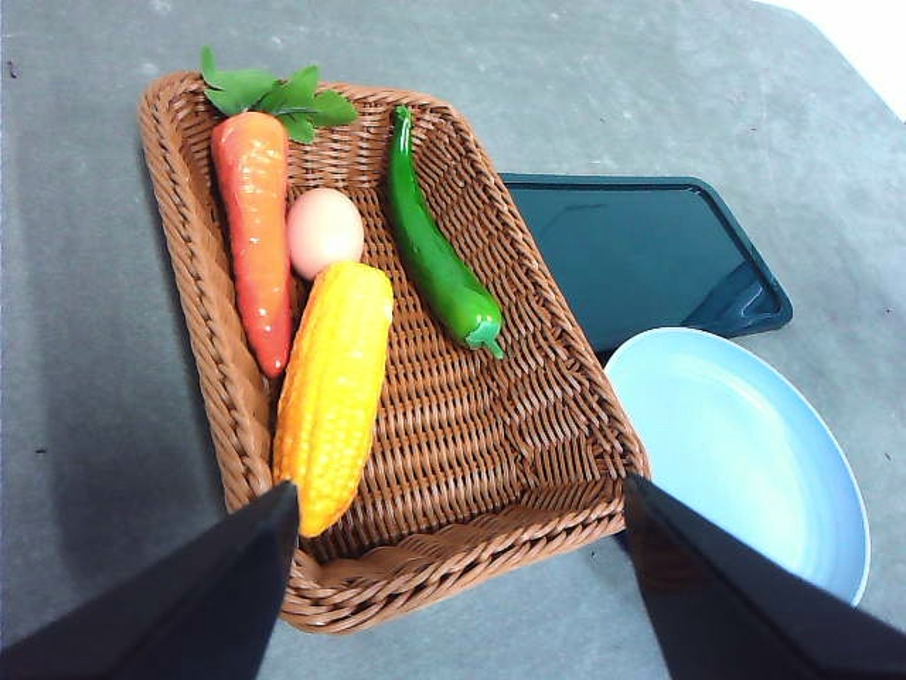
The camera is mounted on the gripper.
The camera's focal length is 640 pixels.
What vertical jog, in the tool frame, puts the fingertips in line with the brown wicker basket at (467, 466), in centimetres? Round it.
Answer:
down: 12 cm
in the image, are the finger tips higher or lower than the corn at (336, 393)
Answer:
lower
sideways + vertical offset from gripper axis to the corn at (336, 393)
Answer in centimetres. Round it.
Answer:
left: 6 cm / down: 5 cm
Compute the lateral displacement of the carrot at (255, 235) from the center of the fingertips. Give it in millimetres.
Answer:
left: 108 mm
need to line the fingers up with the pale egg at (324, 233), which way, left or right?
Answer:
left
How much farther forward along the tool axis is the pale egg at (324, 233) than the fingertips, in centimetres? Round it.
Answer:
24 cm
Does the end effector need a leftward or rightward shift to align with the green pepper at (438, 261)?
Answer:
left
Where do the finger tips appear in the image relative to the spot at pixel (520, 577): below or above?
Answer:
above
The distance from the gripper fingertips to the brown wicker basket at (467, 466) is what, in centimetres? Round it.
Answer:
23 cm
